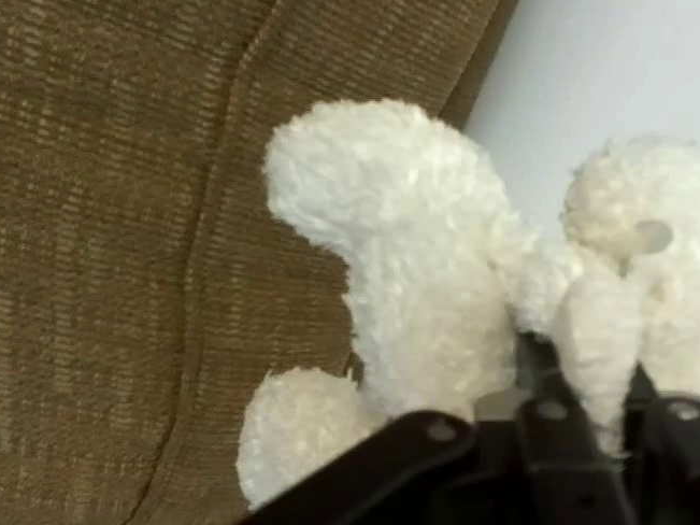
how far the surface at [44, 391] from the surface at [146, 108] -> The surface at [146, 108] lies at a distance from the surface at [44, 391] of about 12.9 centimeters.
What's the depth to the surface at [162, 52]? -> Looking through the camera, the surface at [162, 52] is about 30.1 centimeters away.
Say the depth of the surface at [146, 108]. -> In this image, the depth of the surface at [146, 108] is roughly 30.9 centimeters.
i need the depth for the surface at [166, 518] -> Looking through the camera, the surface at [166, 518] is about 39.7 centimeters away.
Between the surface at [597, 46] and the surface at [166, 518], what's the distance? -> The surface at [166, 518] lies at a distance from the surface at [597, 46] of about 34.5 centimeters.
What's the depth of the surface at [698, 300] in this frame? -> Seen from the camera, the surface at [698, 300] lies at a depth of 15.1 centimeters.
